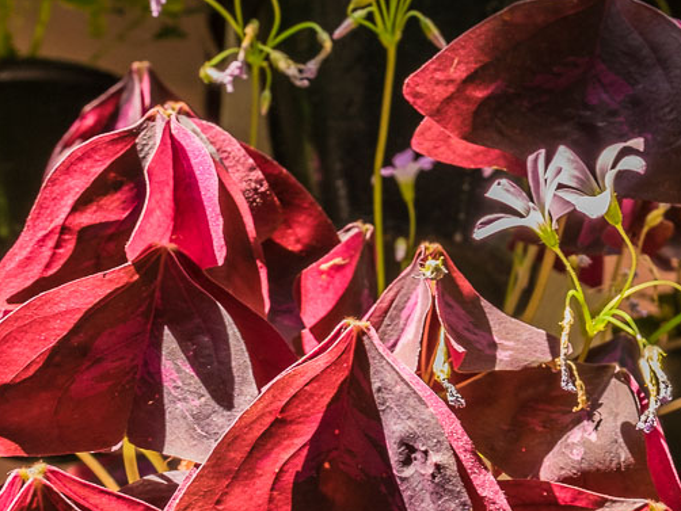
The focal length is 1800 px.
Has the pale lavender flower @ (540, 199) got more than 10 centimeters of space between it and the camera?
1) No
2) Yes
2) Yes
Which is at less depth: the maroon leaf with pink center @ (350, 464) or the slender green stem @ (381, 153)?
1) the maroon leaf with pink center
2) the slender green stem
1) the maroon leaf with pink center
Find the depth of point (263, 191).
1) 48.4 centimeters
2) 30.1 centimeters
2) 30.1 centimeters
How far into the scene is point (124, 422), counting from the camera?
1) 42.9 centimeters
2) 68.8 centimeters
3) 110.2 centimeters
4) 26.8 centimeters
4) 26.8 centimeters
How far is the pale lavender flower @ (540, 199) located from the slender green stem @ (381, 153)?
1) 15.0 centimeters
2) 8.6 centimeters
2) 8.6 centimeters
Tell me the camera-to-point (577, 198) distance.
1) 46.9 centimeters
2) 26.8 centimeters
2) 26.8 centimeters
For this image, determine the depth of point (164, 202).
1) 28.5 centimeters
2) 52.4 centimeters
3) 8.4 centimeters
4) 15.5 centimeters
1) 28.5 centimeters
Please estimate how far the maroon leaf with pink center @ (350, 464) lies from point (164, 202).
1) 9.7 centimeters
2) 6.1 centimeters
2) 6.1 centimeters
